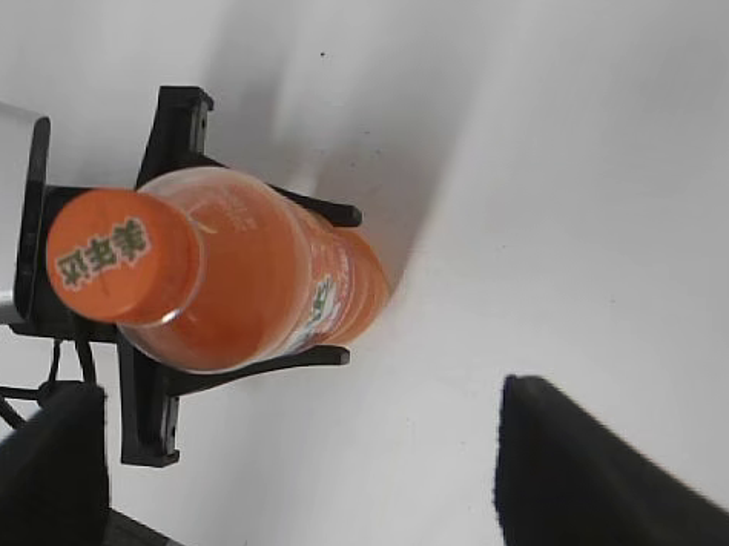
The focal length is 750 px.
**Scanning this image right to left, as in Arabic, would you reach the cap located at (x=122, y=259) before or after the centre?**
after

**Is the cap located at (x=122, y=259) farther from the right or left edge of the photo?**
right

